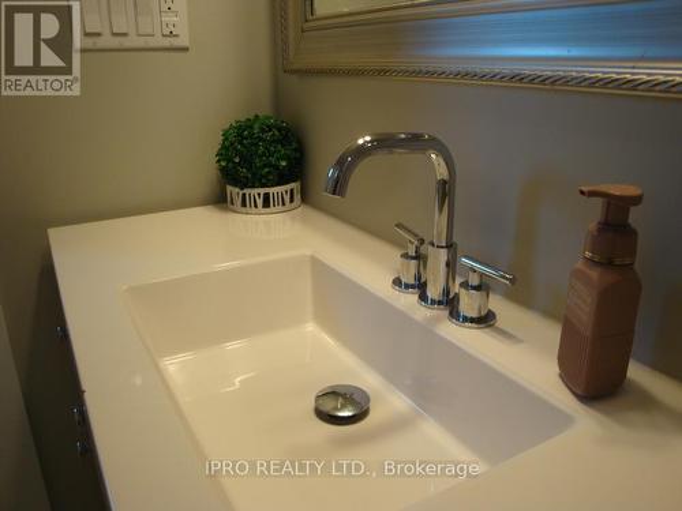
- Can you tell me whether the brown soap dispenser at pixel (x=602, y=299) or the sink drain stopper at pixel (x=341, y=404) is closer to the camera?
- The brown soap dispenser
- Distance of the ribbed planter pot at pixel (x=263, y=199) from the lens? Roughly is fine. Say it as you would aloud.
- One hundred twenty-seven centimetres
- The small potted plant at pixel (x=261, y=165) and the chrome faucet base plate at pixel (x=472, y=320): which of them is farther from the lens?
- The small potted plant
